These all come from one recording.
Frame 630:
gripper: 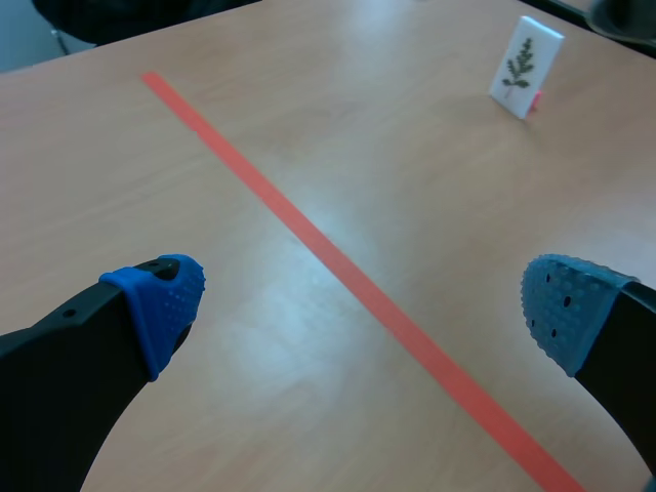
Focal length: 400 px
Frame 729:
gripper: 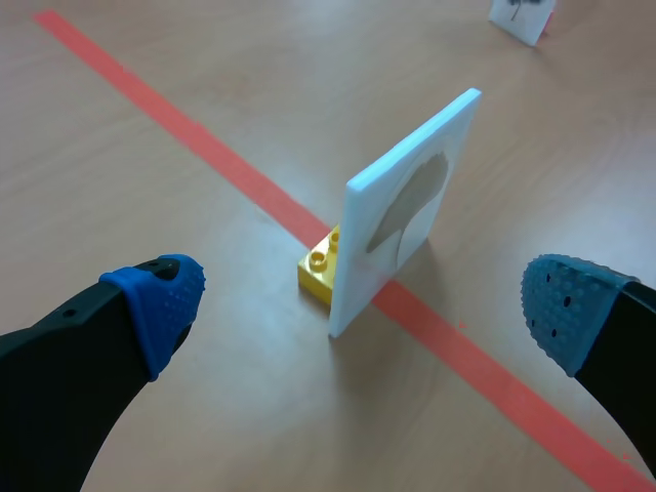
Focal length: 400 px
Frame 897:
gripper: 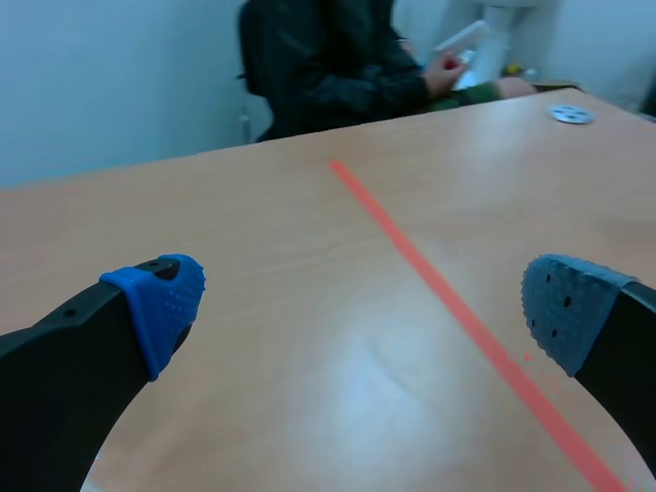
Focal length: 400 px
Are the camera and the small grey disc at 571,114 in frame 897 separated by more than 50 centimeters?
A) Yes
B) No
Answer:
A
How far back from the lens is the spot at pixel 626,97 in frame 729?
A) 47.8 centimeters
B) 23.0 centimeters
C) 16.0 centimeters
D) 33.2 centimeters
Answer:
D
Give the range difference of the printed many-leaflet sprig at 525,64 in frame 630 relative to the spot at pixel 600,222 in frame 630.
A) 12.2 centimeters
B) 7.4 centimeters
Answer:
B
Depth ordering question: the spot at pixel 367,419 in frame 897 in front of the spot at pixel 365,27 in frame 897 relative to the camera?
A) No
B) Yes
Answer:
B
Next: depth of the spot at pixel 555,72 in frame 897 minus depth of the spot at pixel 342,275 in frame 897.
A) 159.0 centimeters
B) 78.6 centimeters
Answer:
A
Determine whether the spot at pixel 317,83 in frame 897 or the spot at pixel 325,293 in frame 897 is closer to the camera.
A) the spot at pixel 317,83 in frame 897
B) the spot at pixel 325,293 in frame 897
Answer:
B
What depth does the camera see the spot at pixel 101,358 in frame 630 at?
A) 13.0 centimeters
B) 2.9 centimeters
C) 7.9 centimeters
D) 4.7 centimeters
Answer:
C
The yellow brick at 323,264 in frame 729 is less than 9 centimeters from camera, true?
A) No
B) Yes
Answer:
A
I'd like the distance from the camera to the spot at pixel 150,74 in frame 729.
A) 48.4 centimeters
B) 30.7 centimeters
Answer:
B
